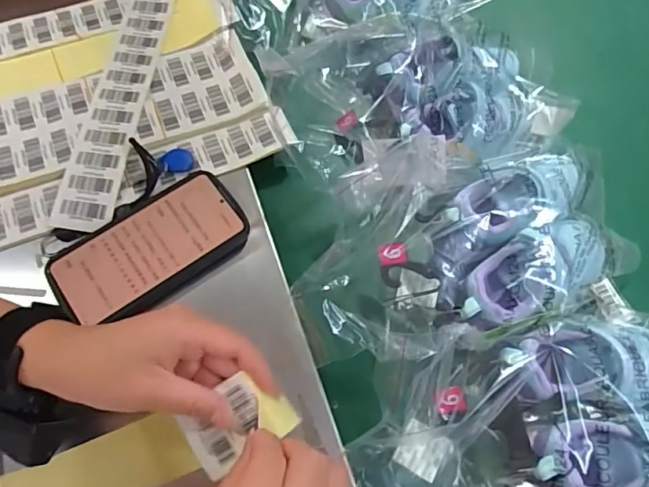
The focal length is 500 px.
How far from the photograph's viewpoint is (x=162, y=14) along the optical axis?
544 millimetres

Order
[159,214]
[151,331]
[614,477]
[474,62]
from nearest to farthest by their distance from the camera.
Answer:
[151,331], [614,477], [159,214], [474,62]

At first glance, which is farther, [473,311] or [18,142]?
[18,142]

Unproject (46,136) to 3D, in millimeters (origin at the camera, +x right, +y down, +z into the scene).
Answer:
(-263, -102, 474)

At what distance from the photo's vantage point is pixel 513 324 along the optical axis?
397mm

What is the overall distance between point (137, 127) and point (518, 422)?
1.378ft

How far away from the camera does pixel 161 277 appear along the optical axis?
1.383 feet

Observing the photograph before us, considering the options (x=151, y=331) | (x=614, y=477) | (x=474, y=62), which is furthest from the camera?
(x=474, y=62)

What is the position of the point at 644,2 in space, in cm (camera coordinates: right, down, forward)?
(42.0, -31.6, 65.8)

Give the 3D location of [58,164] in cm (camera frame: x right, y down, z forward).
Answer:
(-24.5, -7.3, 46.2)

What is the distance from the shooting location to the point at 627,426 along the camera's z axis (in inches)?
14.07

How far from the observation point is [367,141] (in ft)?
1.569

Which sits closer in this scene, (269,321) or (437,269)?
(437,269)

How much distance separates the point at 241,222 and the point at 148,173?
0.106 meters

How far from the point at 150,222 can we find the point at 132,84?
158 millimetres

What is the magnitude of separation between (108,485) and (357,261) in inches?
10.37

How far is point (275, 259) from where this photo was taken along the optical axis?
17.43 inches

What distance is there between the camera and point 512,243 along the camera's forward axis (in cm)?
41.7

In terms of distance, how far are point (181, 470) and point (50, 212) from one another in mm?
249

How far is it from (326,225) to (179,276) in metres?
0.144

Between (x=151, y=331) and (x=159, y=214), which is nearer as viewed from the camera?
(x=151, y=331)

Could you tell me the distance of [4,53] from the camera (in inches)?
20.29

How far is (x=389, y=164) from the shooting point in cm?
47.0
